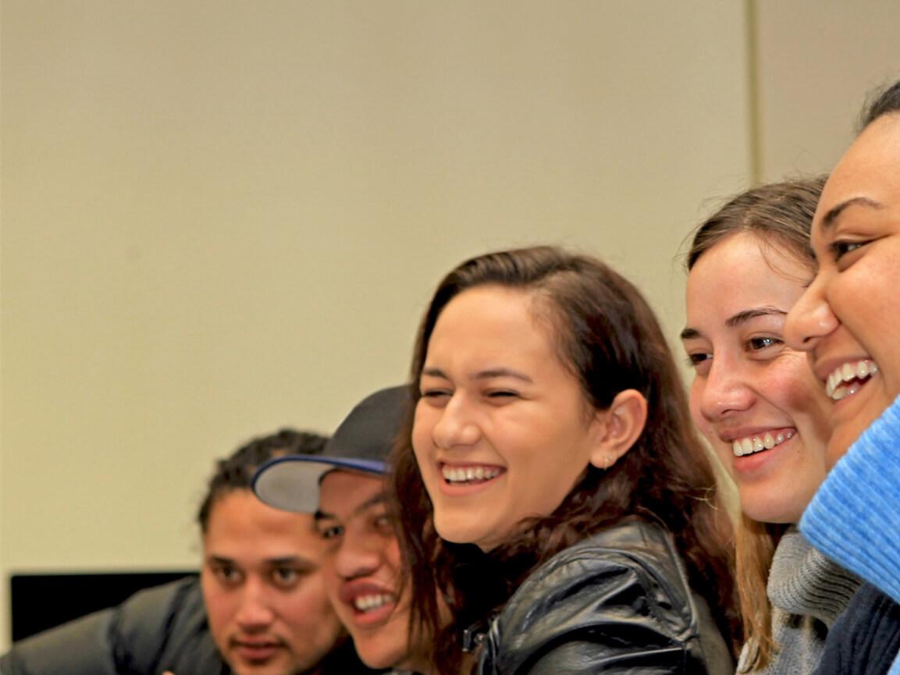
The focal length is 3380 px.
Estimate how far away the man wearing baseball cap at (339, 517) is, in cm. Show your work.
Endpoints: (383, 387), (387, 674)
Actual span ≈ 23.6 cm
Span in pixels = √((387 − 383)² + (674 − 387)²) = 287 px
Depth = focal length × actual span ÷ span in pixels = 3380 × 23.6 ÷ 287 = 277.9 cm
